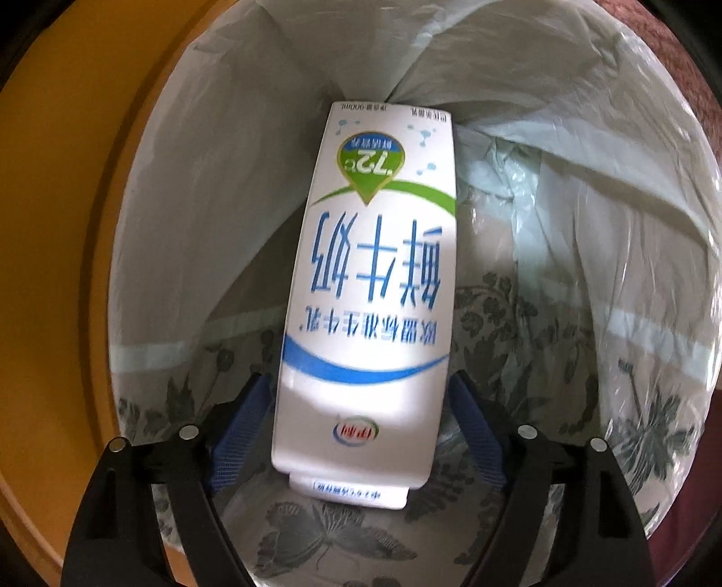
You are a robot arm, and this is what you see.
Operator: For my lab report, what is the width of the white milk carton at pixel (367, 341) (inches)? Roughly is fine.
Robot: 2 inches
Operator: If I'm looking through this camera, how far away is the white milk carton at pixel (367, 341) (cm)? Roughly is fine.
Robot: 9 centimeters
